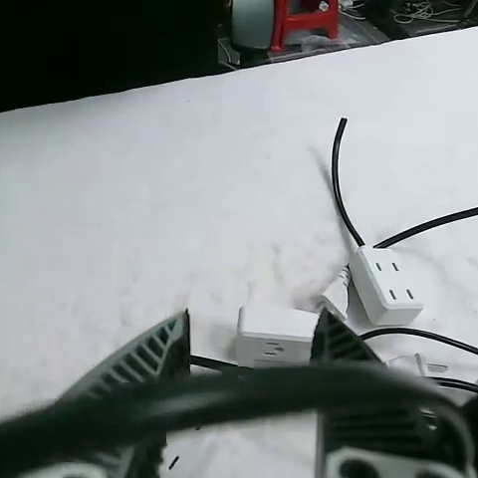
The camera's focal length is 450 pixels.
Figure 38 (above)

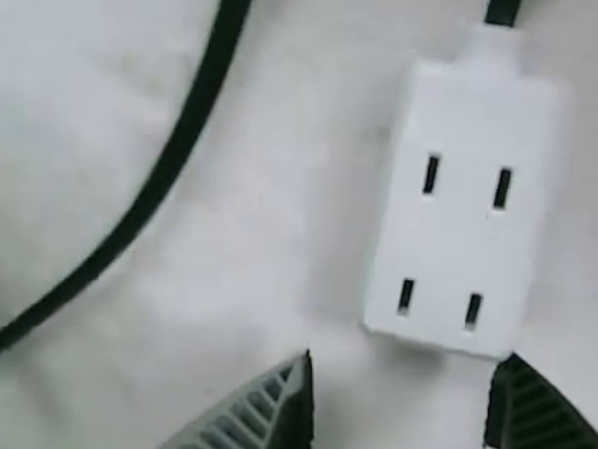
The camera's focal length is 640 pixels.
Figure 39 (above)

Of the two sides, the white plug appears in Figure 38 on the right.
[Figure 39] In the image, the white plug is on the right.
